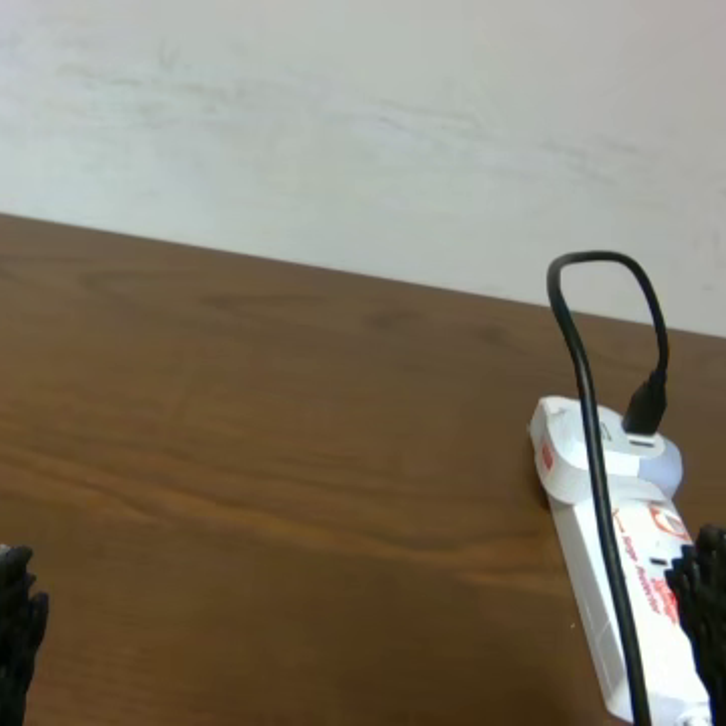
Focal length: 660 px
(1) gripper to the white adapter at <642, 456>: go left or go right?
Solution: Hmm, right.
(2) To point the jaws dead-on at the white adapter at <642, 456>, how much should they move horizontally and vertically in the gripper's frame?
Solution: Move the gripper 15.2 centimetres to the right and 11.1 centimetres down.
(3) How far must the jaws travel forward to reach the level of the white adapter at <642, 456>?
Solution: The white adapter at <642, 456> is 20.9 centimetres ahead.
